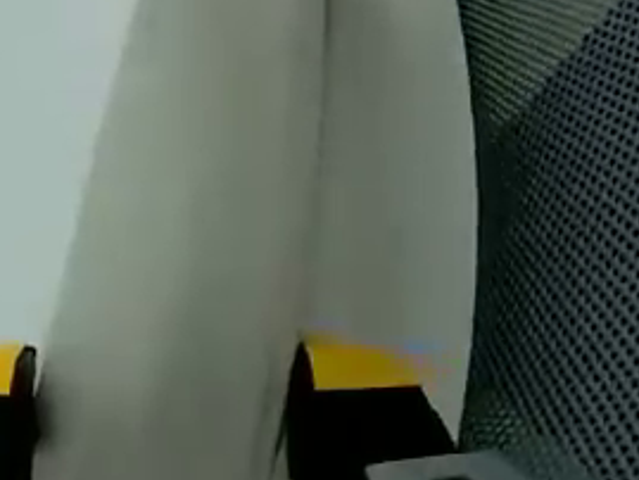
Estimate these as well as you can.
In this image, the depth of point (329, 108) is roughly 6.1 in.
From the viewpoint of this photo, point (233, 167) is 4.4 in away.
The estimated depth of point (561, 255) from the camera is 5.8 in.
Point (362, 305) sits 5.6 in from the camera.
Along the camera's viewing axis, point (238, 476) is 3.9 in out.
Relative to the camera, point (17, 257) sits at a depth of 5.1 in.
